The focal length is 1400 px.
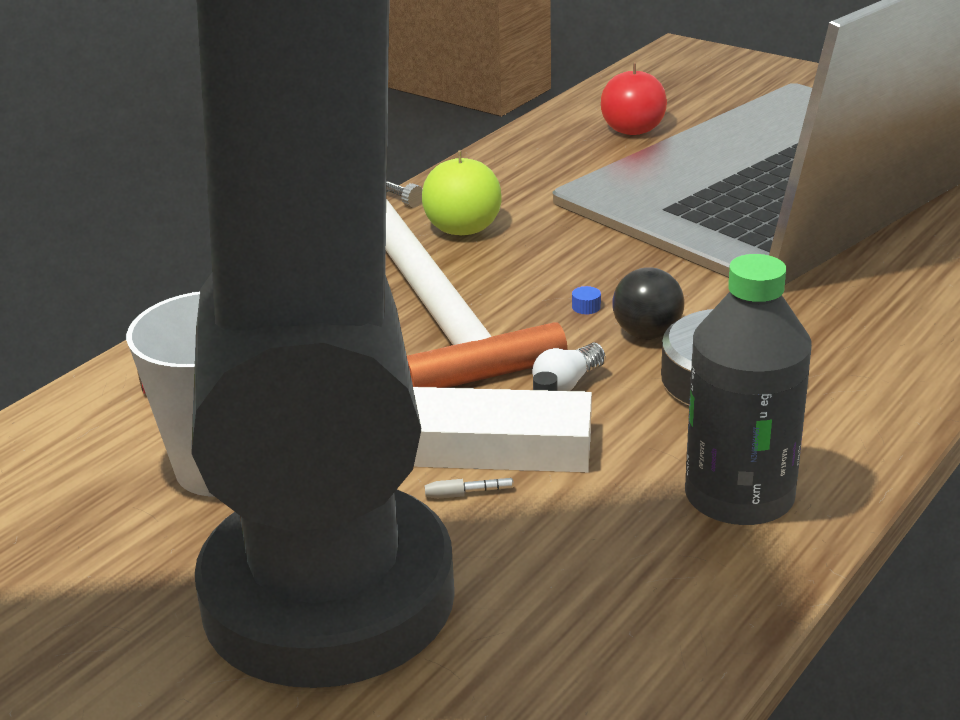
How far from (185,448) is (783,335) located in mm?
351

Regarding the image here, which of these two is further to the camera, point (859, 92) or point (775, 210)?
point (775, 210)

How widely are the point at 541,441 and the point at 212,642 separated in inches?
9.18

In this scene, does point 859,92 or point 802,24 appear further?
point 802,24

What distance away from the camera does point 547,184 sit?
47.57 inches

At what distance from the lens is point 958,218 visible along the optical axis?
1127mm

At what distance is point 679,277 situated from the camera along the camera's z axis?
1.061m

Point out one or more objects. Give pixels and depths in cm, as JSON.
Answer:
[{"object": "bolt", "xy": [407, 193], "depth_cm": 116.7}, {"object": "cap", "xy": [586, 300], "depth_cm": 101.3}]

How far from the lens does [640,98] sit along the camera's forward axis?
1.255 metres

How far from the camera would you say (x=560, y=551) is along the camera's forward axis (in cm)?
79.5

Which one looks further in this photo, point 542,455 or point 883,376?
point 883,376

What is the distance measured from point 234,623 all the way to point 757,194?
62.7cm

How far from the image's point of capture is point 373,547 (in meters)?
0.712

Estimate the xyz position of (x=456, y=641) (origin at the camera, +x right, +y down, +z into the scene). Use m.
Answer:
(-0.012, 0.148, 0.736)

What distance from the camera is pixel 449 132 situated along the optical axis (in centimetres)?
298.4

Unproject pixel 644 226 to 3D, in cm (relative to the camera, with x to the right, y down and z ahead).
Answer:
(13.0, -10.5, 110.8)

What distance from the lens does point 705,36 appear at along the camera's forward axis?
343.5 cm

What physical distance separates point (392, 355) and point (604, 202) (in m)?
0.535
